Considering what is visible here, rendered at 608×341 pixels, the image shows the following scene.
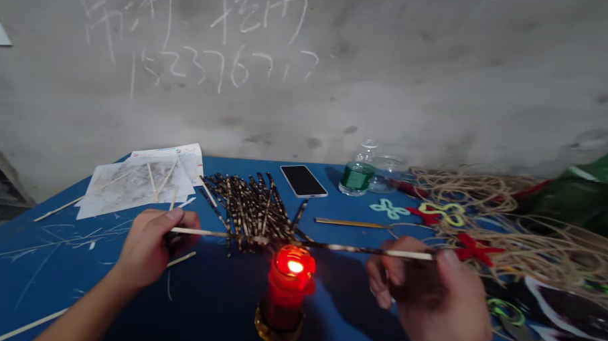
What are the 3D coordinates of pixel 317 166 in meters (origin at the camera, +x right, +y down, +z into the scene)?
(0.033, -0.019, 0.677)

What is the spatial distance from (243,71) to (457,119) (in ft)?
2.014

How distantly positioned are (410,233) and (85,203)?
2.180ft

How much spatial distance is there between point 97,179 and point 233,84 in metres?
0.498

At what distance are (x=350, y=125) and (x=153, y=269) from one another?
2.046 feet

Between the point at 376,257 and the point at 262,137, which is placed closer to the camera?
the point at 376,257

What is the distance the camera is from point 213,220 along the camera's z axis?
0.409m

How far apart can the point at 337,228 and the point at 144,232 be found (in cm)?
35.1

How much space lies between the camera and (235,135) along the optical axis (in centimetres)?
64.4

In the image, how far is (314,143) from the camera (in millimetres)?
697

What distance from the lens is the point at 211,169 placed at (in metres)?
0.579

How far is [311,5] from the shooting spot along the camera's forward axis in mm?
427

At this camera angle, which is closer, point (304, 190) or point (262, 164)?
point (304, 190)

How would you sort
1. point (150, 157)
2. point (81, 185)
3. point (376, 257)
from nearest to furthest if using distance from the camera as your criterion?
point (376, 257)
point (81, 185)
point (150, 157)

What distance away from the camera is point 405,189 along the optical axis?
24.09 inches

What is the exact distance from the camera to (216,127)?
24.21 inches

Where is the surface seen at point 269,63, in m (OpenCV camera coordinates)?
(-0.085, -0.374, 0.499)

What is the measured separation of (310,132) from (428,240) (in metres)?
0.416

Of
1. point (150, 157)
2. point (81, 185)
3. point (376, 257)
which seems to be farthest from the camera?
point (150, 157)

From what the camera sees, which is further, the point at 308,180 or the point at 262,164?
the point at 262,164

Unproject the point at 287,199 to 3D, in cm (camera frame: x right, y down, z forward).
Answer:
(-4.2, 8.6, 50.0)

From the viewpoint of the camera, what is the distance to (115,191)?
412 mm

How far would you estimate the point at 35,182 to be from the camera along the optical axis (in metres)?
0.701
